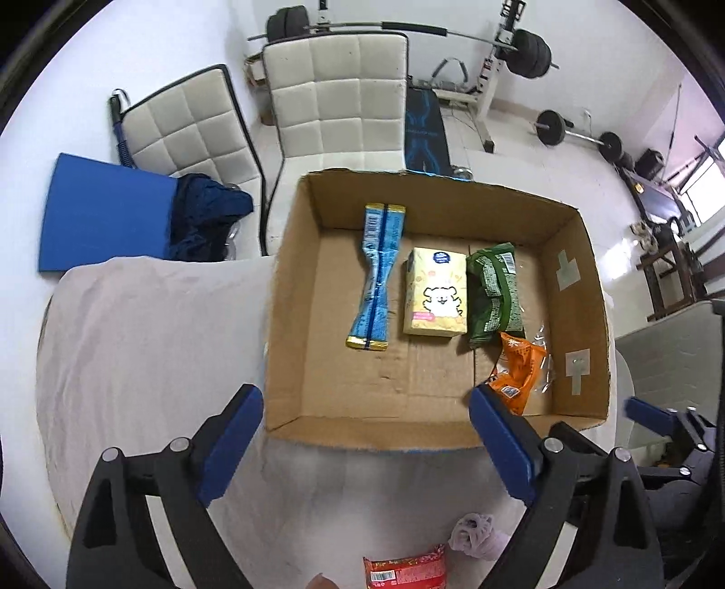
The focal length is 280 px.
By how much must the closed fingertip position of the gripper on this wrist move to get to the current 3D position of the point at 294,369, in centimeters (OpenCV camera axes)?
(-7.2, 2.8, 14.6)

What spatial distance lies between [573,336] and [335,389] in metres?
0.30

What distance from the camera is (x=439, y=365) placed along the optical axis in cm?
31.3

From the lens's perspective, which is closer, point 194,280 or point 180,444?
point 180,444

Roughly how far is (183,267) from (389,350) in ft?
1.07

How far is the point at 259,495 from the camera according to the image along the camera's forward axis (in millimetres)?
270

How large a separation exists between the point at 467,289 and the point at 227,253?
0.65 meters

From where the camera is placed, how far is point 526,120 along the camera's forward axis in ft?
5.12

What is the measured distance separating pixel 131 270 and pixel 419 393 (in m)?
0.49

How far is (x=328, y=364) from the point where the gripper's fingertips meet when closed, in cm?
18.9

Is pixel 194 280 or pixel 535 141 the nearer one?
pixel 194 280

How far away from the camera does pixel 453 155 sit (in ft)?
4.49

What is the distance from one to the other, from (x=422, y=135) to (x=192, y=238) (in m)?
1.15

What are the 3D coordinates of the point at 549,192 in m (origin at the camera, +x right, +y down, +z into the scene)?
(1.136, -0.710, 1.319)

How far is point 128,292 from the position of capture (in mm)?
340

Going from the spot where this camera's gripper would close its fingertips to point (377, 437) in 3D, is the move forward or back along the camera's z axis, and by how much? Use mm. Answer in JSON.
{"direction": "forward", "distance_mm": 90}

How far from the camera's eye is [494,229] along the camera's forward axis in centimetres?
32.5

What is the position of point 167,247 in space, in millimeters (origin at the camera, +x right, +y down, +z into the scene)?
(-573, -177, 647)

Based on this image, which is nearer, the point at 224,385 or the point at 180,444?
the point at 180,444

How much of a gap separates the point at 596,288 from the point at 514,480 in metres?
0.28

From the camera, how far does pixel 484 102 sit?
1.29m

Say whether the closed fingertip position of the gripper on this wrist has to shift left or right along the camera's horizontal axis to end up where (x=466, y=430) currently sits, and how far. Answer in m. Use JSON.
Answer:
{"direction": "right", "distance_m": 0.101}

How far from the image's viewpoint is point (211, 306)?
0.34 metres

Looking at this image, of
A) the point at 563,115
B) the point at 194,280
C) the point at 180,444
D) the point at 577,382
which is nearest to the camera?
the point at 180,444

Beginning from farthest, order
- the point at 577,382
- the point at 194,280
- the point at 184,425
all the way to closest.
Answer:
the point at 194,280, the point at 184,425, the point at 577,382

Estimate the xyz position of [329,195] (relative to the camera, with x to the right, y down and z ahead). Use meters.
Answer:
(-0.040, -0.127, 0.292)

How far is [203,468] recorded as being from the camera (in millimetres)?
60
